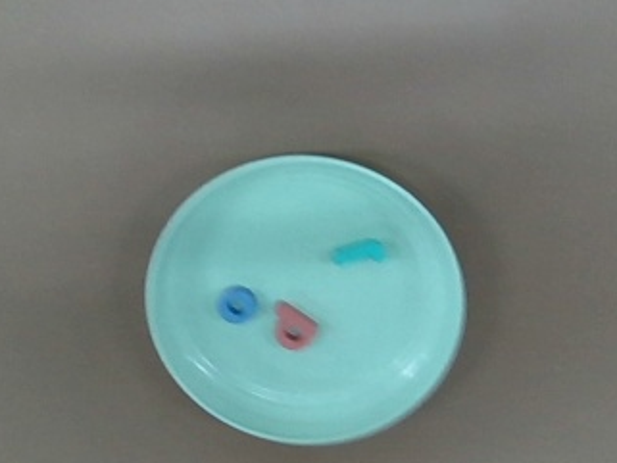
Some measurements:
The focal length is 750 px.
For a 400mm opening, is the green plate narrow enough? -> Yep.
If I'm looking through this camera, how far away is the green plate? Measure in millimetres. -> Seen from the camera, the green plate lies at a depth of 474mm.
